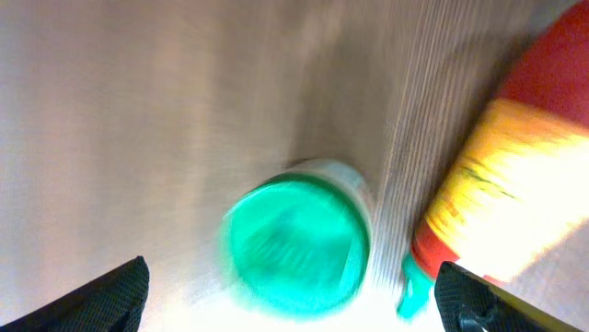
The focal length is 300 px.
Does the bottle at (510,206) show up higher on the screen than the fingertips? yes
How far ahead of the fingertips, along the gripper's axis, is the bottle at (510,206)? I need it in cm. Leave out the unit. 4.1
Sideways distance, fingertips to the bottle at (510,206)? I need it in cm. right 9.7
